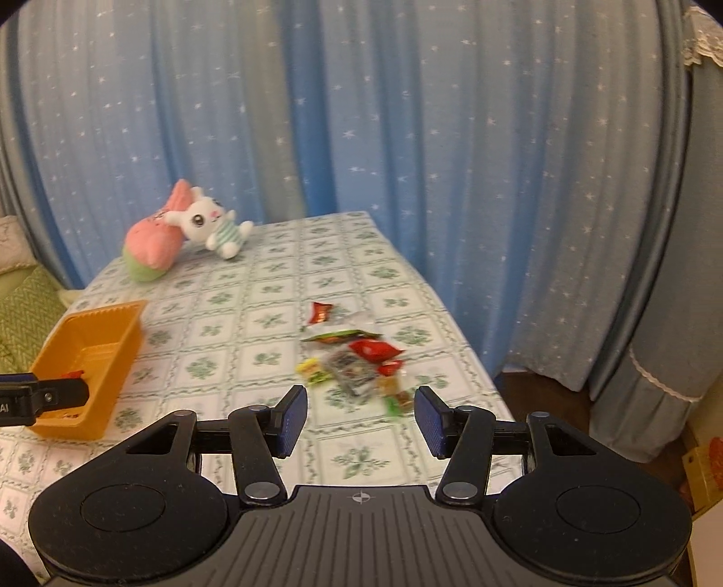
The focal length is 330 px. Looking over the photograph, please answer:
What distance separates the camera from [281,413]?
0.097m

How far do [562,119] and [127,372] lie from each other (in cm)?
119.9

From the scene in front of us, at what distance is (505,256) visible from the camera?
93.4 cm

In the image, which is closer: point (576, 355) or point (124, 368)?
point (124, 368)

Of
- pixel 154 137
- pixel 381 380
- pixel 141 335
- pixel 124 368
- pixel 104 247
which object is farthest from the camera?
pixel 104 247

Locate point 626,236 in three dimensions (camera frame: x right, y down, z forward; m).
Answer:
(0.857, -0.245, 0.821)

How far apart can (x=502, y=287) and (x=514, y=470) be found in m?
0.821

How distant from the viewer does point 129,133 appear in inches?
31.65

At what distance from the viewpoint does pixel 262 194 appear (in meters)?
0.926

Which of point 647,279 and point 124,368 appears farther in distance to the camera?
point 647,279

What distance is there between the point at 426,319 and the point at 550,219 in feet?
2.492

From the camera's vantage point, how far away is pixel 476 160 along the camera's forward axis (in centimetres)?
82.1

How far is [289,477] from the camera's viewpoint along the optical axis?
0.306 metres

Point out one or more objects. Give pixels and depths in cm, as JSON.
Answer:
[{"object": "snacks", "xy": [357, 357], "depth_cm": 41.4}]

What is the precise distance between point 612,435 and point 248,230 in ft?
4.574

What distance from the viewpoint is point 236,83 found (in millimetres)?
752

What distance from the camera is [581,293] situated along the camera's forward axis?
103.8cm

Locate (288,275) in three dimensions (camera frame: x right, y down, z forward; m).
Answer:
(-0.136, -0.072, 0.633)
